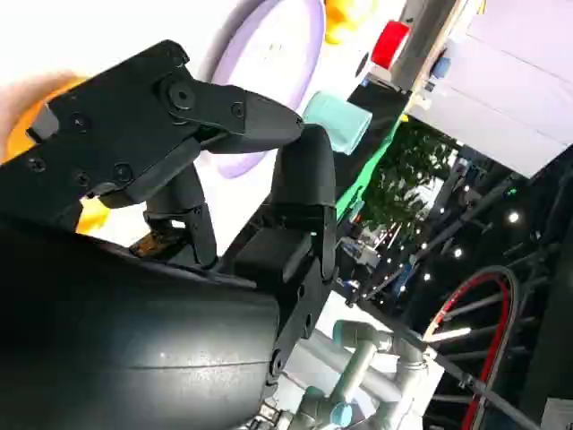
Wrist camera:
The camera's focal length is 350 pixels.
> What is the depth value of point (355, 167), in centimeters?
108.4 cm
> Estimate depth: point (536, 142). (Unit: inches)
88.4 in
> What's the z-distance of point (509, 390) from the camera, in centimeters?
315.9 cm
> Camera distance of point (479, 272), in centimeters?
438.0 cm
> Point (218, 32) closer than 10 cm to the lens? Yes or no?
no
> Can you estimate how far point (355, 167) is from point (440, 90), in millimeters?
1578 mm
